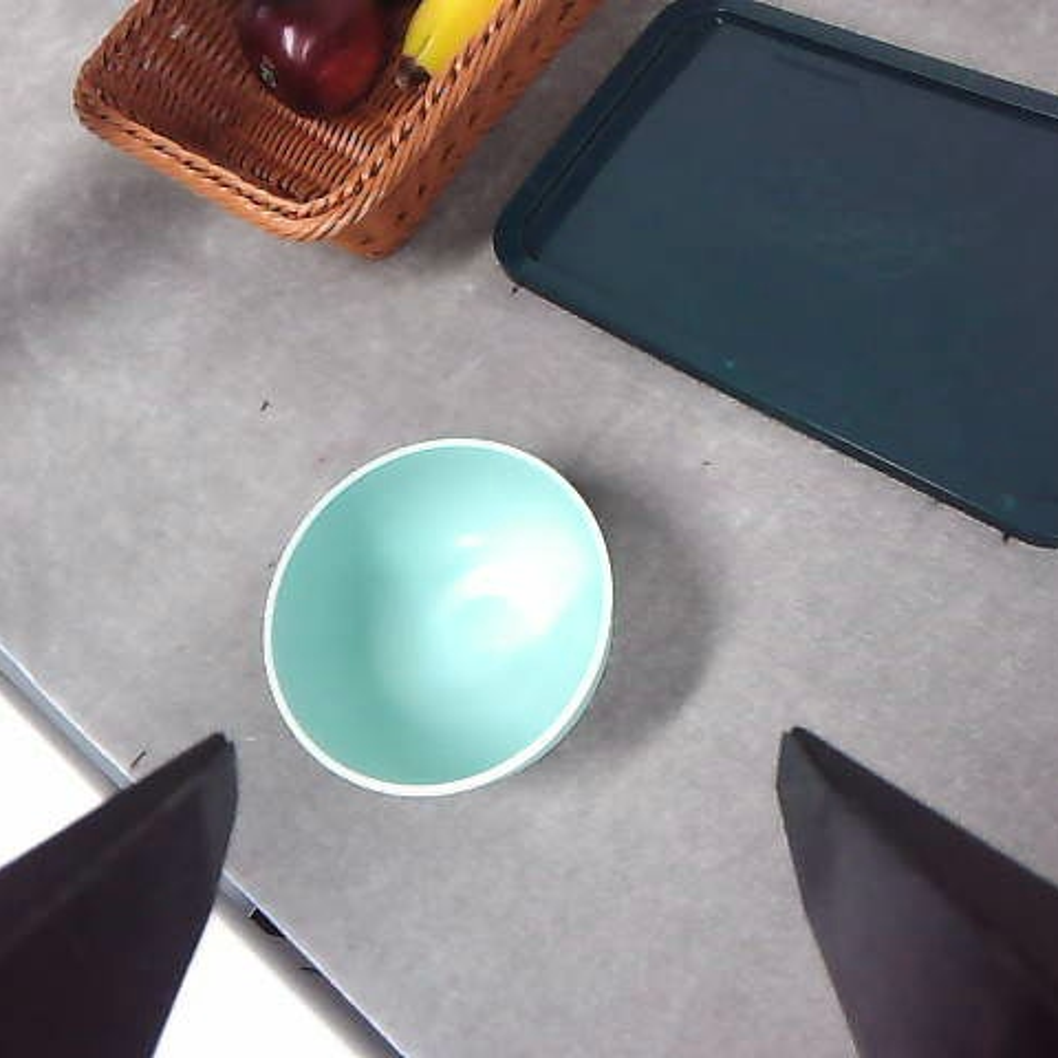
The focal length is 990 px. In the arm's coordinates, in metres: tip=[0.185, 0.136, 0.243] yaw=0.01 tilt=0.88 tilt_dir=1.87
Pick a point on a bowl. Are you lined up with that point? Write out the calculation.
Bowl: pixel (437, 616)
Spot straight below the gripper: (731, 920)
Error right in the picture ≈ -0.099 m
Error up in the picture ≈ 0.109 m
Picture right, in the arm's axes = (cos(yaw), sin(yaw)) = (cos(0.01), sin(0.01)) = (1.000, 0.010)
Picture up, in the arm's axes = (-sin(yaw), cos(yaw)) = (-0.010, 1.000)
Move = error right × picture right + error up × picture up = -0.099 × (1.000, 0.010) + 0.109 × (-0.010, 1.000) = (-0.100, 0.108) m
New position = tip + move = (0.185, 0.136) + (-0.100, 0.108) = (0.085, 0.244) m
Distance to move = √((-0.100)² + 0.108²) = 0.147 m
Lined up (within 0.02 m)? 0.147 ≥ 0.02, so no
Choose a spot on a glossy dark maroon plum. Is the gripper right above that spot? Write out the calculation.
Glossy dark maroon plum: pixel (316, 54)
Spot straight below the gripper: (731, 920)
Error right in the picture ≈ -0.138 m
Error up in the picture ≈ 0.352 m
Picture right, in the arm's axes = (cos(yaw), sin(yaw)) = (cos(0.01), sin(0.01)) = (1.000, 0.010)
Picture up, in the arm's axes = (-sin(yaw), cos(yaw)) = (-0.010, 1.000)
Move = error right × picture right + error up × picture up = -0.138 × (1.000, 0.010) + 0.352 × (-0.010, 1.000) = (-0.142, 0.351) m
New position = tip + move = (0.185, 0.136) + (-0.142, 0.351) = (0.043, 0.487) m
Distance to move = √((-0.142)² + 0.351²) = 0.379 m
Lined up (within 0.02 m)? 0.379 ≥ 0.02, so no
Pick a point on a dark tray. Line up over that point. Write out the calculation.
Dark tray: pixel (926, 258)
Spot straight below the gripper: (731, 920)
Error right in the picture ≈ 0.094 m
Error up in the picture ≈ 0.228 m
Picture right, in the arm's axes = (cos(yaw), sin(yaw)) = (cos(0.01), sin(0.01)) = (1.000, 0.010)
Picture up, in the arm's axes = (-sin(yaw), cos(yaw)) = (-0.010, 1.000)
Move = error right × picture right + error up × picture up = 0.094 × (1.000, 0.010) + 0.228 × (-0.010, 1.000) = (0.092, 0.229) m
New position = tip + move = (0.185, 0.136) + (0.092, 0.229) = (0.277, 0.365) m
Distance to move = √(0.092² + 0.229²) = 0.247 m
Lined up to begin with (within 0.02 m)? 0.247 ≥ 0.02, so no
